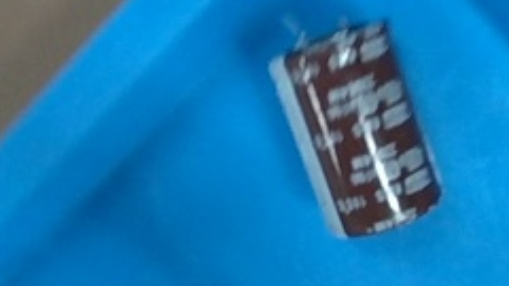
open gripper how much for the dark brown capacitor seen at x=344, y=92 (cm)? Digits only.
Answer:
2.7
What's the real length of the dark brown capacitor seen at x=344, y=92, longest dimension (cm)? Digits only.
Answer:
4.6
